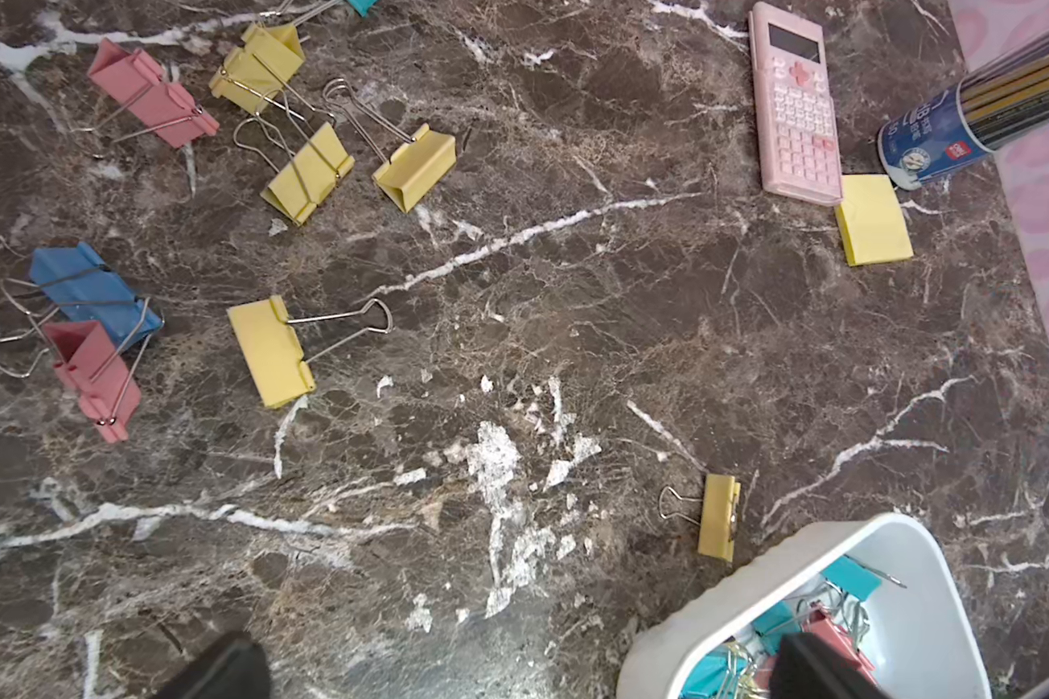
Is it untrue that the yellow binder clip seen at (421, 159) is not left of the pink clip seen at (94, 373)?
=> No.
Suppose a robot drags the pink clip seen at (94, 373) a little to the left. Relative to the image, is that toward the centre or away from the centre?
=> Away from the centre.
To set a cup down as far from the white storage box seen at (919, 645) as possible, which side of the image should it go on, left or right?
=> Left.
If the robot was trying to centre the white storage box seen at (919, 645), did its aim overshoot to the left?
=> Yes.
